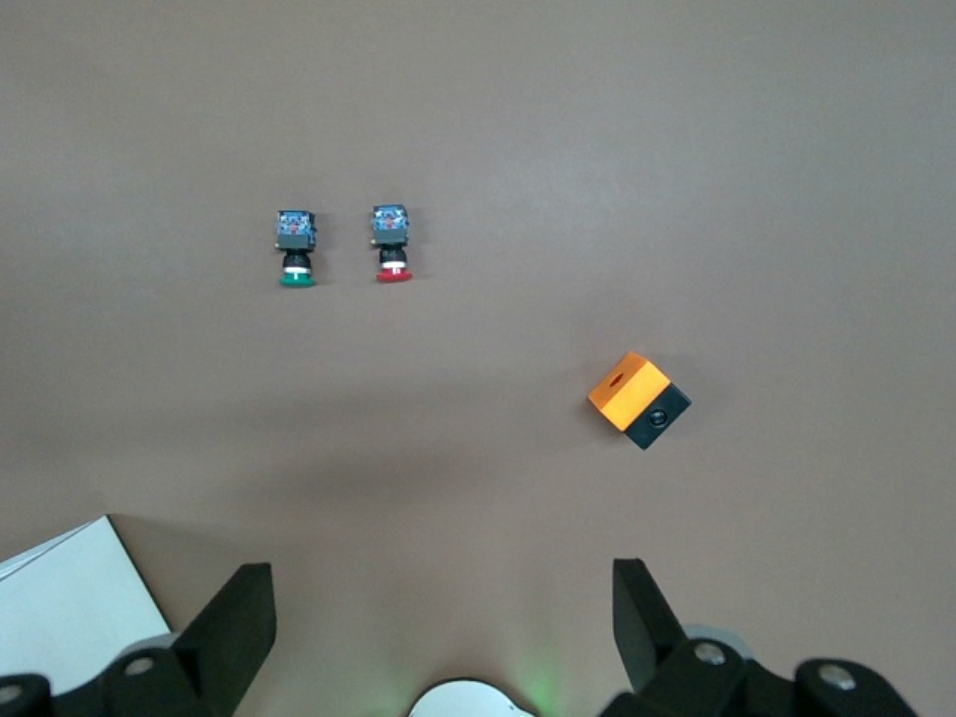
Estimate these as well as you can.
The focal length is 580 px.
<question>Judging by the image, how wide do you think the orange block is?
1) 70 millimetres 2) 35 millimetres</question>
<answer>1</answer>
